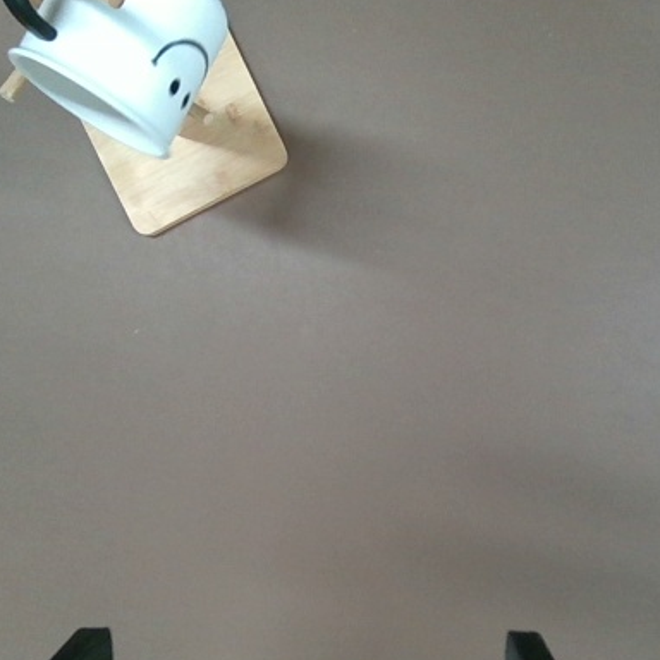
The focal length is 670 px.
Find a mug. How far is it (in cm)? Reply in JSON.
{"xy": [126, 67], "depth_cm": 33.4}
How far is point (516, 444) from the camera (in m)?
0.64
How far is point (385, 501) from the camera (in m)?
0.65
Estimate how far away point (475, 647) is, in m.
0.66
